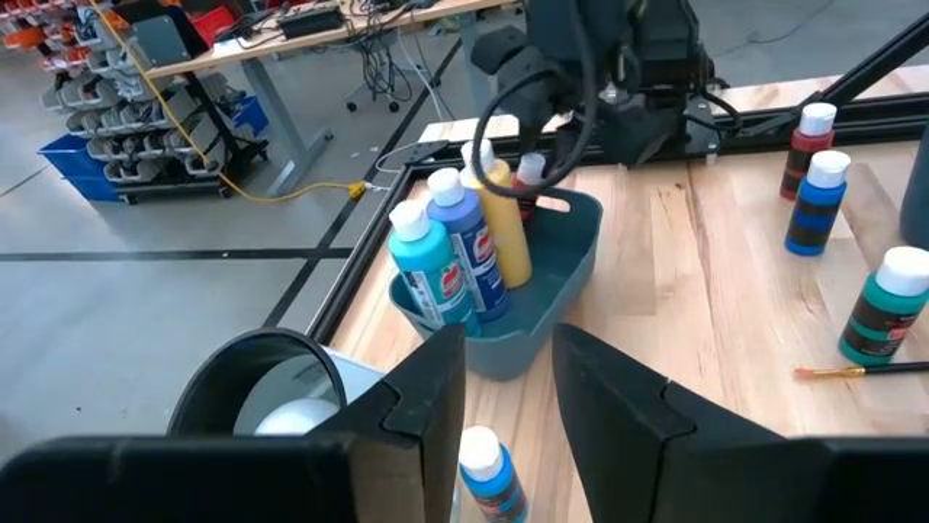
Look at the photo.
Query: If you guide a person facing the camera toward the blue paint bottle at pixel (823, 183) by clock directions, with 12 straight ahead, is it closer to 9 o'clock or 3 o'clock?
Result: 9 o'clock
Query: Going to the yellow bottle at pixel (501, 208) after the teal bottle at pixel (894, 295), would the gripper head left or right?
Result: left
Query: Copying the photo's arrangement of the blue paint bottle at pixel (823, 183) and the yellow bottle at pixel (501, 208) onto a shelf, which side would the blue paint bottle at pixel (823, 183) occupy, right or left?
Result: right
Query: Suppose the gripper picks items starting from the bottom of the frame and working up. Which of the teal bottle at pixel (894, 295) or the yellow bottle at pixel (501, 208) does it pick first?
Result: the teal bottle
